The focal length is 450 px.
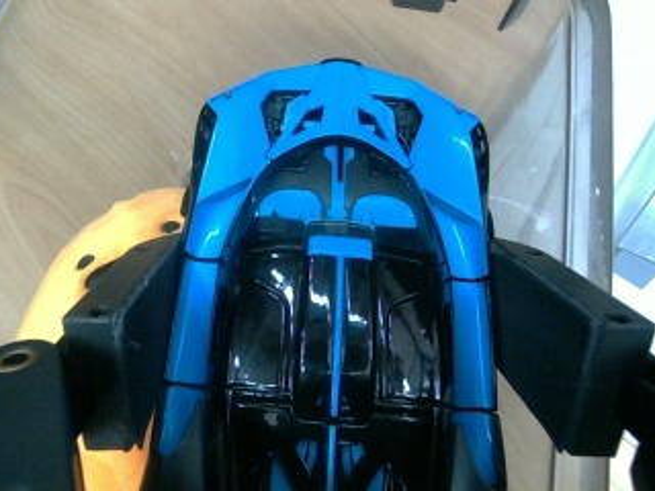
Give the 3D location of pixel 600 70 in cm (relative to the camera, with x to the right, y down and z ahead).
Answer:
(6.7, -4.3, 11.6)

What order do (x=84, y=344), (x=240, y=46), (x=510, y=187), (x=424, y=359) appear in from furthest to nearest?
(x=240, y=46) > (x=510, y=187) > (x=424, y=359) > (x=84, y=344)

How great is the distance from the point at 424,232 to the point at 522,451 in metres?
0.165

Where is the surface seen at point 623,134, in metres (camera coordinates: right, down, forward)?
(0.162, -0.061, 0.259)

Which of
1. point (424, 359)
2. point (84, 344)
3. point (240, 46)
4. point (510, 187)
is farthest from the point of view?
point (240, 46)

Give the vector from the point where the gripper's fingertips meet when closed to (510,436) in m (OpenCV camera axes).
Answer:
(0.083, 0.079, 0.094)

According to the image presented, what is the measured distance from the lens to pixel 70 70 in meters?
0.256

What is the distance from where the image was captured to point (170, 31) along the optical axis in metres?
0.268

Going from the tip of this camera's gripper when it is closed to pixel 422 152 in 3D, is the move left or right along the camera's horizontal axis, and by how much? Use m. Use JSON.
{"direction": "right", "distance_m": 0.021}

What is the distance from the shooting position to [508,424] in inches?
8.19

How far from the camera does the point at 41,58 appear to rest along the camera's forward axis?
0.847ft

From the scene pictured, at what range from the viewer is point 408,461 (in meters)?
0.077

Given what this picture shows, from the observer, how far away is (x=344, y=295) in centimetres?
8.0

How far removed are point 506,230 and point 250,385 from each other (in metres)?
0.195

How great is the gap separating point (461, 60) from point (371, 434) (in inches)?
9.90

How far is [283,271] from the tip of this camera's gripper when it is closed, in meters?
0.031

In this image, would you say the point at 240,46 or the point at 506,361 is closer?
the point at 506,361

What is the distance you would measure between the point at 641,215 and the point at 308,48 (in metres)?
0.193

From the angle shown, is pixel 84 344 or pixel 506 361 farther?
pixel 506 361

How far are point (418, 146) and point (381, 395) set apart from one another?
0.049 m

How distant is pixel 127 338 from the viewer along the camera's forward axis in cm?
6.2

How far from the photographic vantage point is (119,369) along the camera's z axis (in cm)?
6.1

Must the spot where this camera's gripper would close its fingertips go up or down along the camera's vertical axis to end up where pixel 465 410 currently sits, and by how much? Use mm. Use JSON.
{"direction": "down", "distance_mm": 22}

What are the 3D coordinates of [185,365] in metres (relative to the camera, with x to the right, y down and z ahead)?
(-0.024, 0.021, 0.074)

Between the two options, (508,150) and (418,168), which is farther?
(508,150)

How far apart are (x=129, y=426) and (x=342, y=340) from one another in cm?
3.6

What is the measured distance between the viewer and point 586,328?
0.068 metres
